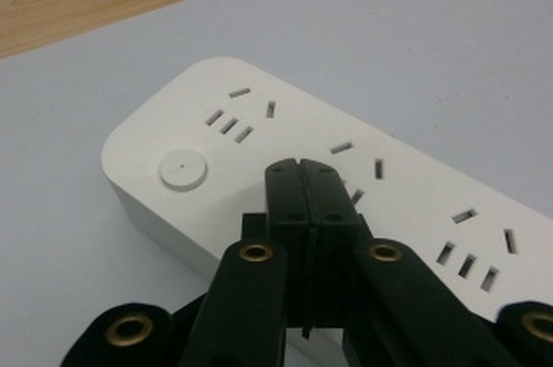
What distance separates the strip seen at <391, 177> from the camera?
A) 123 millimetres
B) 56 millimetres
A
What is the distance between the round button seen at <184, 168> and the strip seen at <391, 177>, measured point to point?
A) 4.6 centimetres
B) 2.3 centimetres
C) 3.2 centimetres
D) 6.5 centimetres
D
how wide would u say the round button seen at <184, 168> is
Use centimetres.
1.4 centimetres
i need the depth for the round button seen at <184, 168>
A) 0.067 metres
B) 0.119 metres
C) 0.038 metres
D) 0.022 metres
B
